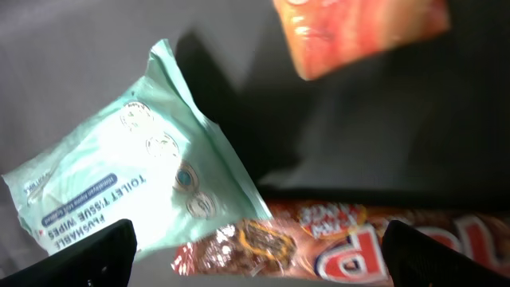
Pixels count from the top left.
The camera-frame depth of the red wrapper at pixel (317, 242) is 12.4 centimetres.
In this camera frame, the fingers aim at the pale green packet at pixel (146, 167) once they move up.
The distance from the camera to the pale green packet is 11.4 centimetres.
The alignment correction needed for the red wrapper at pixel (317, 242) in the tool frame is 3.0 centimetres to the right and 2.5 centimetres down.
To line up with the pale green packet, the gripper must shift left.
